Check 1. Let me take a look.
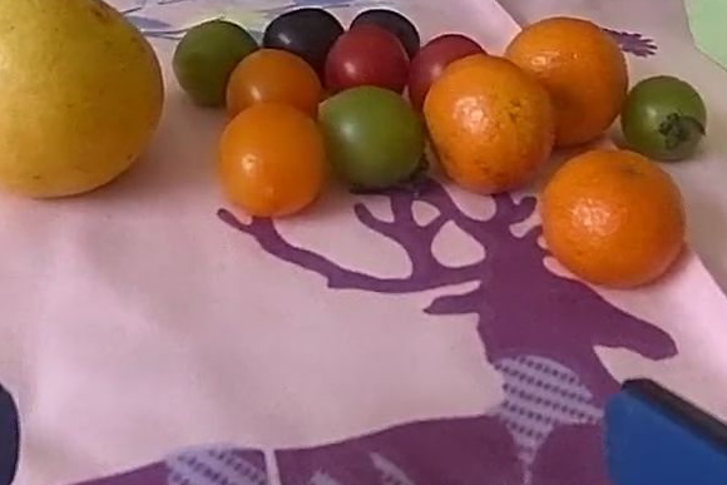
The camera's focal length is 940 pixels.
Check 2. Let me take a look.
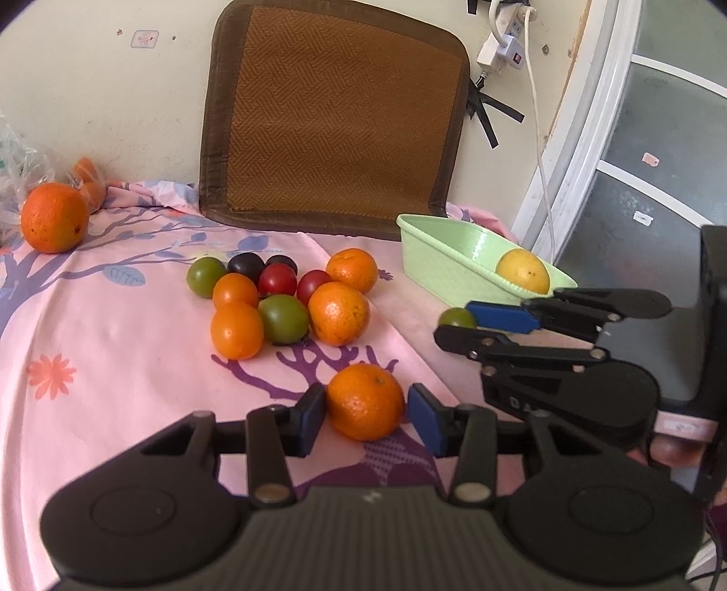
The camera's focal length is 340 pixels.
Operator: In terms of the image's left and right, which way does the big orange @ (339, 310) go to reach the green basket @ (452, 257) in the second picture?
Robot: right
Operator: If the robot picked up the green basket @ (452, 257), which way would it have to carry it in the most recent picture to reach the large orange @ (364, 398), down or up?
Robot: down
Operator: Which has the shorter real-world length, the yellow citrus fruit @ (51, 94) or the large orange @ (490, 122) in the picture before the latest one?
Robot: the large orange
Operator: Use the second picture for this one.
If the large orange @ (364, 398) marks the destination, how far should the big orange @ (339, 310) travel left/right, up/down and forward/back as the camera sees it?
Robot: right by 1.5 cm, down by 3.8 cm, back by 5.1 cm
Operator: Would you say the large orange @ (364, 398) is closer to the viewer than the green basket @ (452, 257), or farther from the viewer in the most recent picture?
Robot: closer
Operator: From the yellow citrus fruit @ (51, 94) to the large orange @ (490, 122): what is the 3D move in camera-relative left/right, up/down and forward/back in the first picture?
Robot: right by 11.4 cm, down by 0.6 cm, forward by 1.9 cm
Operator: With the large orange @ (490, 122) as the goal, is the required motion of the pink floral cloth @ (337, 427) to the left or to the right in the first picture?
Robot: right
